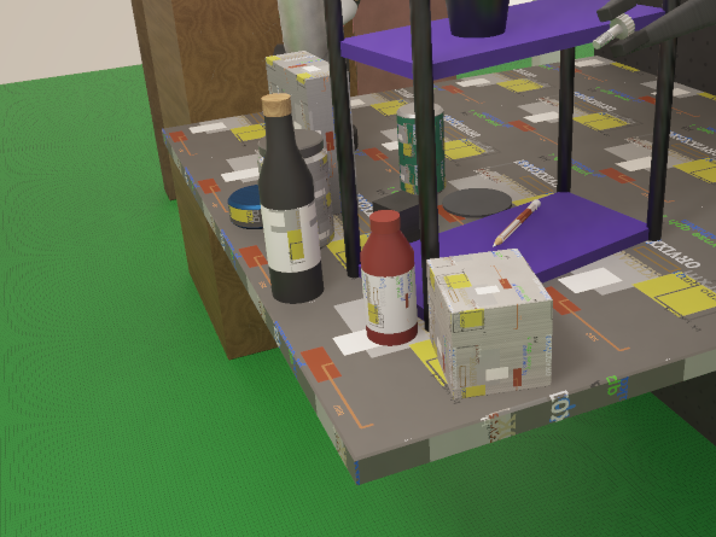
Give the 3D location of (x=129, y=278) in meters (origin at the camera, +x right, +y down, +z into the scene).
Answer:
(-0.697, 0.029, 2.698)

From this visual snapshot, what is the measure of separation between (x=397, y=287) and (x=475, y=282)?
90 millimetres

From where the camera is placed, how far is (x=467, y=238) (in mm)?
1071

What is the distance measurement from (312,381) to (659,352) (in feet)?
1.11

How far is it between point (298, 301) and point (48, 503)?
1092 millimetres

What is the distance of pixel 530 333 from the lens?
0.78 meters

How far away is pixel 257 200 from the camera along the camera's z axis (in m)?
1.18

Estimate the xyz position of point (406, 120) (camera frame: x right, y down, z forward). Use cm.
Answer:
(6.6, -20.4, 118.9)

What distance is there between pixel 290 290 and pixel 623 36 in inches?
21.79

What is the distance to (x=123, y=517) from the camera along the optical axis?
1.76 meters

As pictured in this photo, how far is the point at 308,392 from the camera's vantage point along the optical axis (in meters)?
0.86

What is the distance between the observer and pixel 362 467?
2.457ft

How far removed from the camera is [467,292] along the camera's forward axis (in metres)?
0.79

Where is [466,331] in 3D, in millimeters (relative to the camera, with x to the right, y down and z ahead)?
(96, 56, 773)

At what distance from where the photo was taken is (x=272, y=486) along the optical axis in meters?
1.80

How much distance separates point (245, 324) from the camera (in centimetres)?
221.1
